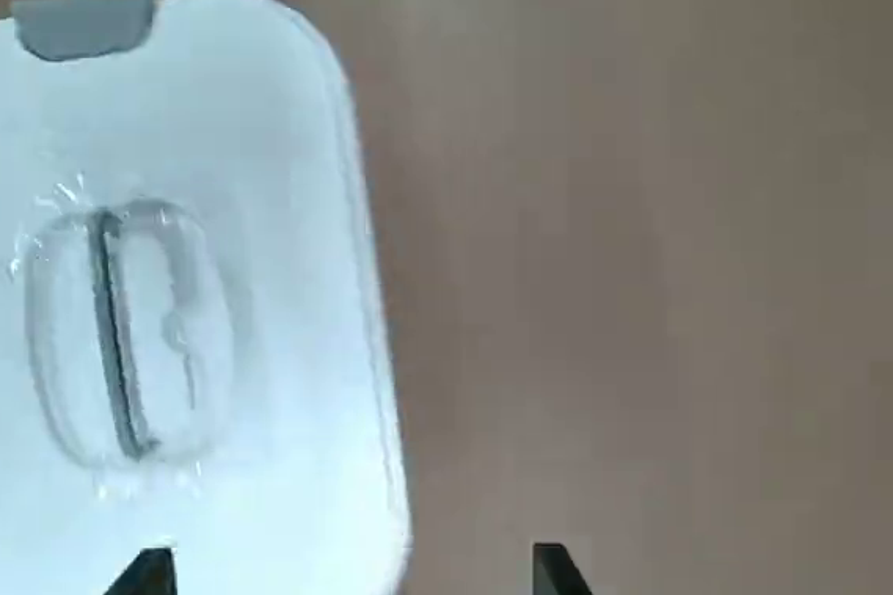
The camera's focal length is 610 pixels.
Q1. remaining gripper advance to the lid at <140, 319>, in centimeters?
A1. 13.4 cm

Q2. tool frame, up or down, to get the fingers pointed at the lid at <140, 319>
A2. up

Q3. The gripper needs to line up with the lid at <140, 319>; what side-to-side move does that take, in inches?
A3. left: 4.3 in

